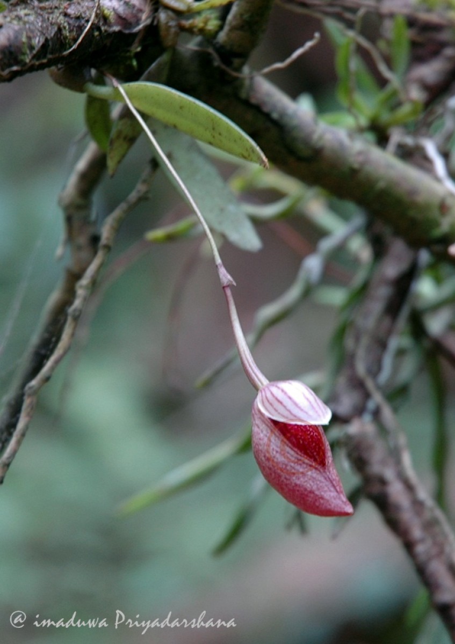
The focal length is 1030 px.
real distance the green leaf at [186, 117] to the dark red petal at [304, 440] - 0.047 m
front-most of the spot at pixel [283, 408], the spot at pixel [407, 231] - the spot at pixel [283, 408]
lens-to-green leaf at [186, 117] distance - 0.141 m
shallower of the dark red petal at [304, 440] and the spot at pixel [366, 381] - the dark red petal at [304, 440]
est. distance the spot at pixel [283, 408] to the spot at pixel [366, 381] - 0.085 m
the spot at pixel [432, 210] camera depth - 0.197 m
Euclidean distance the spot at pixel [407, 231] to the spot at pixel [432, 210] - 0.007 m
